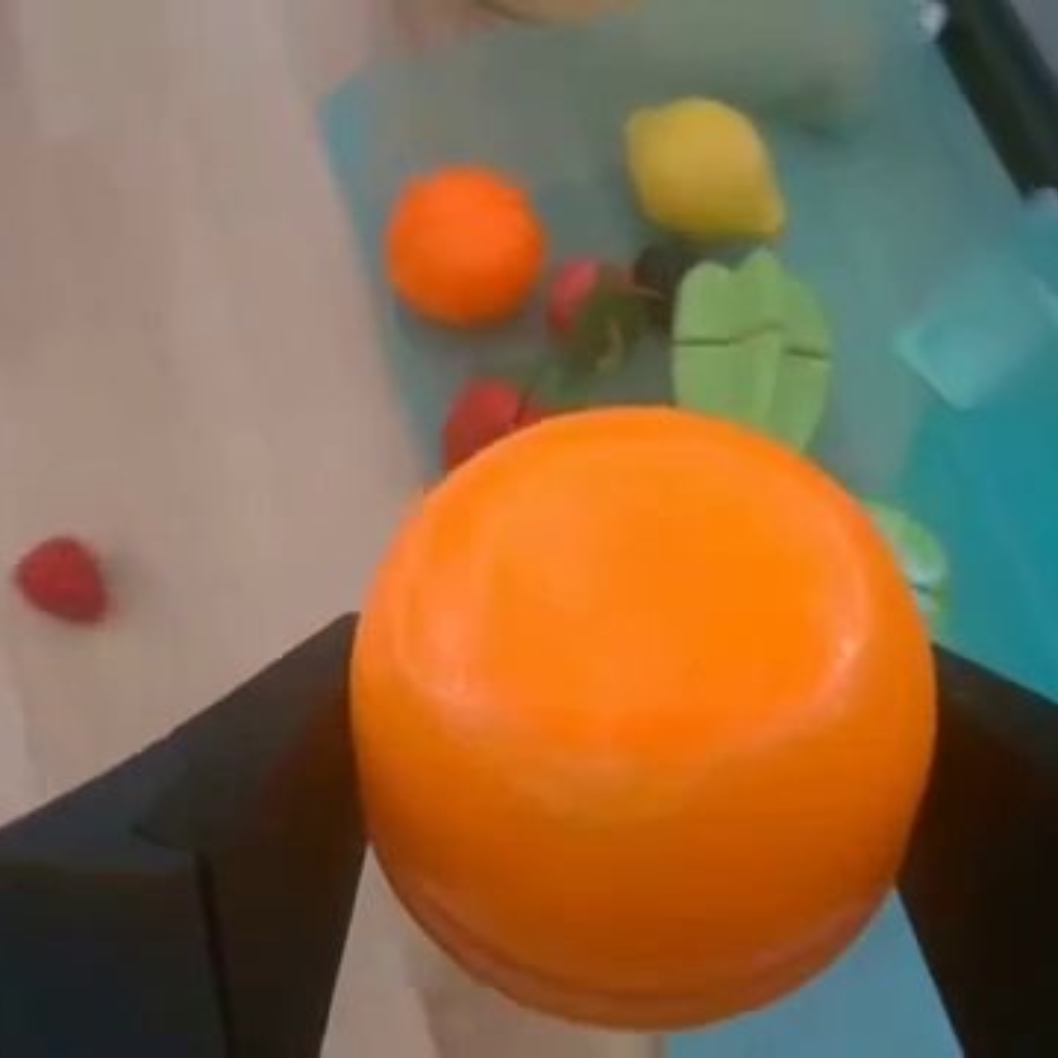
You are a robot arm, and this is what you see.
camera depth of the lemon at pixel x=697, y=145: 31.0 centimeters
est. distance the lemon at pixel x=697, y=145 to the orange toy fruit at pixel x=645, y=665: 27.4 centimeters
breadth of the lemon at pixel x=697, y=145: 4.4 centimeters
